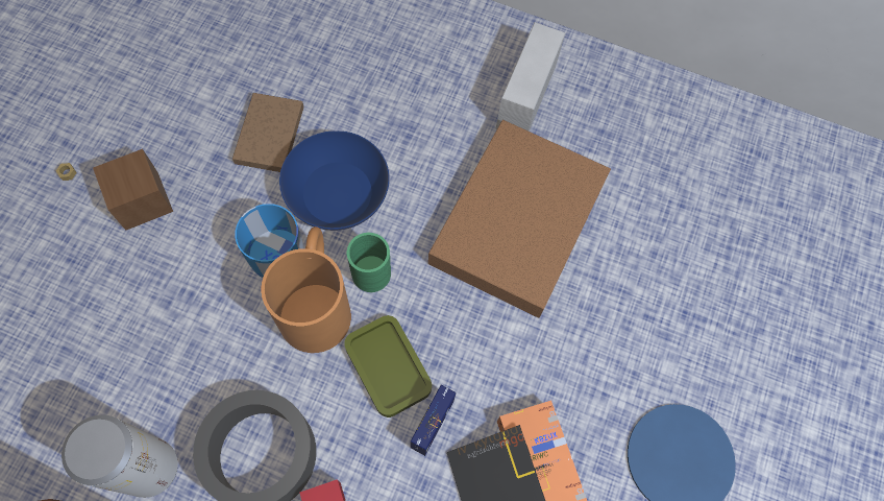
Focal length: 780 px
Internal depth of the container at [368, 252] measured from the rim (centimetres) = 5.6cm
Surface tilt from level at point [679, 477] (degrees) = 0 deg
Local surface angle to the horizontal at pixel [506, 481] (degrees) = 28 deg
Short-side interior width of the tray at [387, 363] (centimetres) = 4.6cm
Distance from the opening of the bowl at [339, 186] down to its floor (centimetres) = 3.2cm
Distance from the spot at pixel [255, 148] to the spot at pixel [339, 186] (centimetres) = 9.8cm
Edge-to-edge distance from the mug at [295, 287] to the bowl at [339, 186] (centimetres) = 1.1cm
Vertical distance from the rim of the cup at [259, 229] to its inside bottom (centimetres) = 5.7cm
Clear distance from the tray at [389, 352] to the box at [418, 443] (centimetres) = 0.8cm
